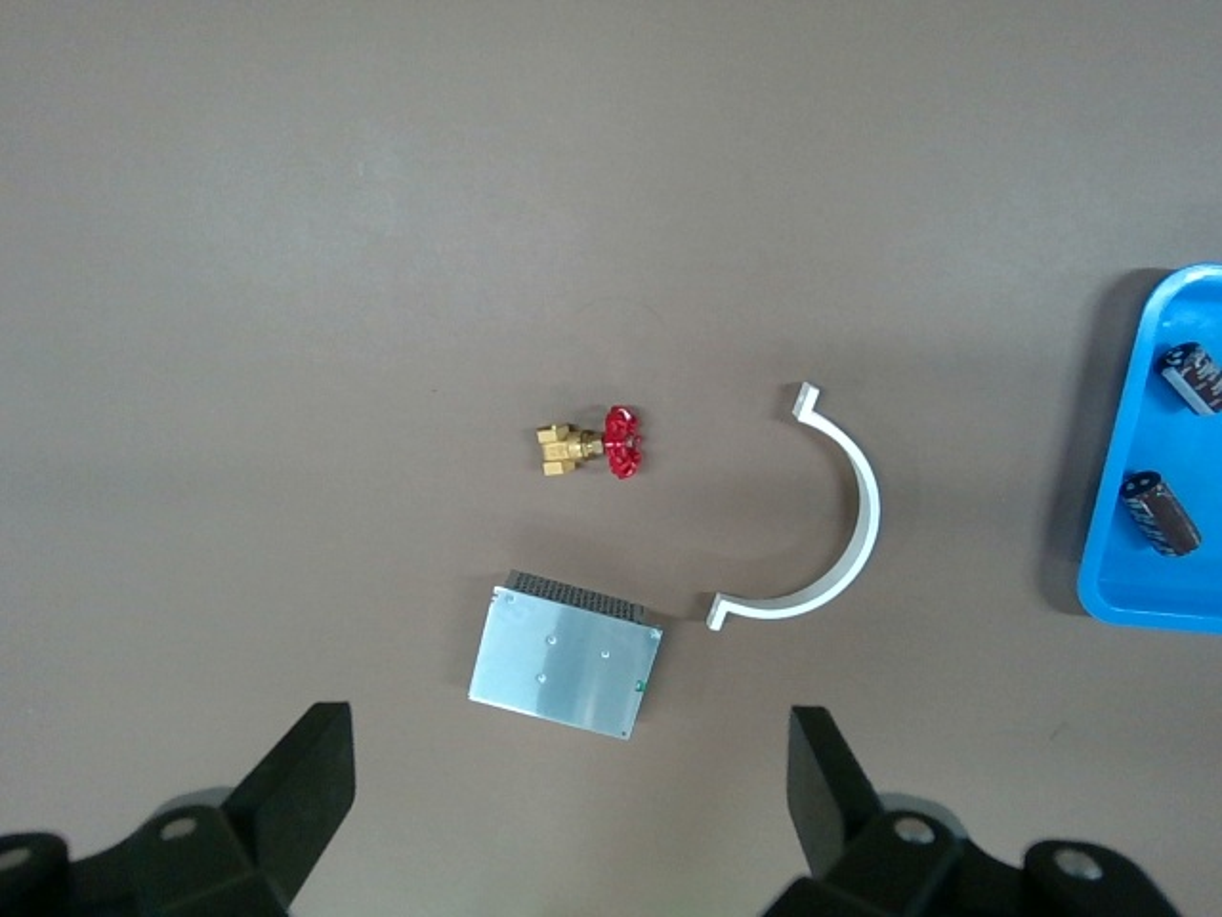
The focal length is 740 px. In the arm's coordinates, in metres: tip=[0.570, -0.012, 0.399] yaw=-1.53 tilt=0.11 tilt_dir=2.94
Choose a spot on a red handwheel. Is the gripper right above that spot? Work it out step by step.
Red handwheel: at (621, 440)
Where the gripper would land: (615, 457)
Offset right in the picture: about 0.004 m
Offset up in the picture: about 0.012 m
Picture right, in the arm's axes = (cos(yaw), sin(yaw)) = (cos(-1.53), sin(-1.53)) = (0.041, -0.999)
Picture up, in the arm's axes = (-sin(yaw), cos(yaw)) = (0.999, 0.041)
Move = offset right * picture right + offset up * picture up = 0.004 * (0.041, -0.999) + 0.012 * (0.999, 0.041) = (0.012, -0.004) m
Target = tip + move = (0.570, -0.012) + (0.012, -0.004) = (0.582, -0.016) m
Length of the move = sqrt(0.012^2 + (-0.004)^2) = 0.013 m
Lined up (within 0.02 m)? 0.013 < 0.02, so yes
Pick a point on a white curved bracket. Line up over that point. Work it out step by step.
White curved bracket: at (770, 610)
Where the gripper would land: (615, 457)
Offset right in the picture: about 0.115 m
Offset up in the picture: about -0.125 m
Picture right, in the arm's axes = (cos(yaw), sin(yaw)) = (cos(-1.53), sin(-1.53)) = (0.041, -0.999)
Picture up, in the arm's axes = (-sin(yaw), cos(yaw)) = (0.999, 0.041)
Move = offset right * picture right + offset up * picture up = 0.115 * (0.041, -0.999) + (-0.125) * (0.999, 0.041) = (-0.120, -0.120) m
Target = tip + move = (0.570, -0.012) + (-0.120, -0.120) = (0.450, -0.132) m
Length of the move = sqrt((-0.120)^2 + (-0.120)^2) = 0.170 m
Lined up before the move (within 0.02 m)? 0.170 >= 0.02, so no
